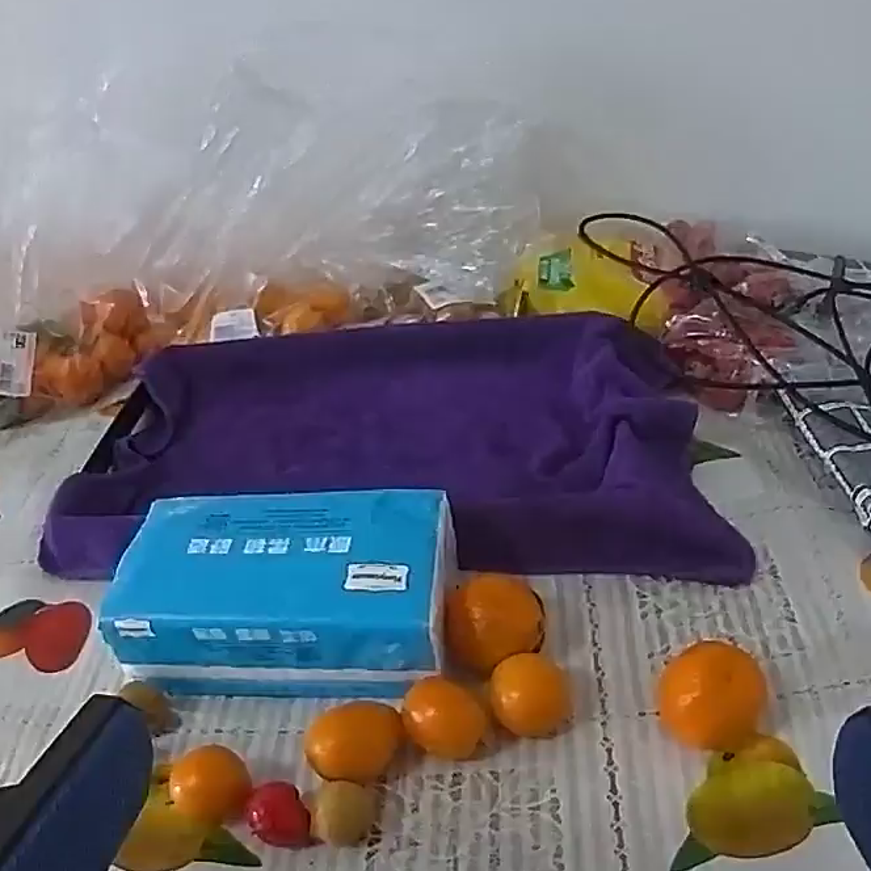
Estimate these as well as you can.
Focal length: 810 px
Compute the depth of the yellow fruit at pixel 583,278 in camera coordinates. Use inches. 22.9 inches.
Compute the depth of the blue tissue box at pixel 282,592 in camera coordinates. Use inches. 13.0 inches.
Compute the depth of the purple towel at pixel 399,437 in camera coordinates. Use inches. 20.2 inches.
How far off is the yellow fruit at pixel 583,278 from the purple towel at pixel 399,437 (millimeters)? About 188 millimeters.
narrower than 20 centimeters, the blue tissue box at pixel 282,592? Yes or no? Yes.
